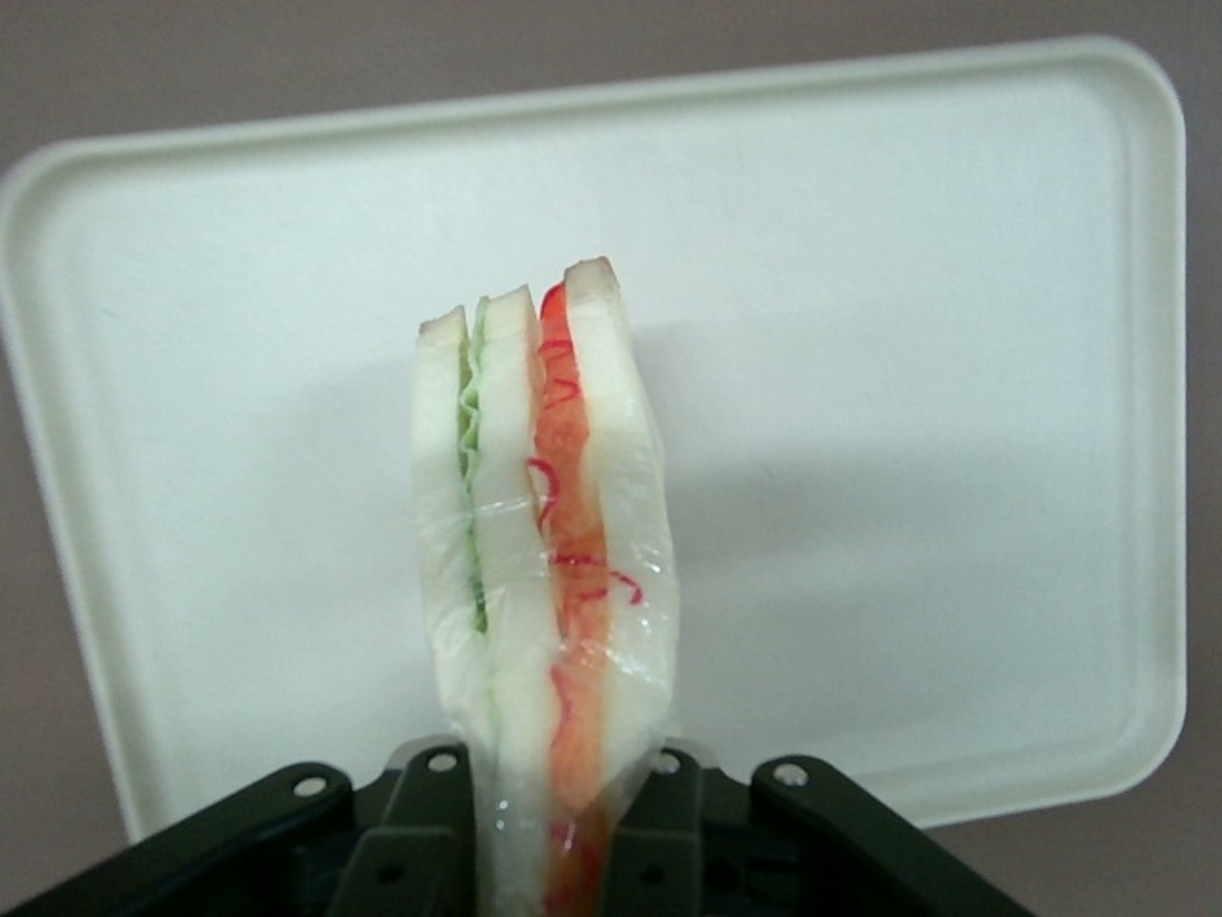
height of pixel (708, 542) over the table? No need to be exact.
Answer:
0 cm.
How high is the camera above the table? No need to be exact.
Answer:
25 cm.
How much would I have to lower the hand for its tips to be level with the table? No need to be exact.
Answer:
10 cm.
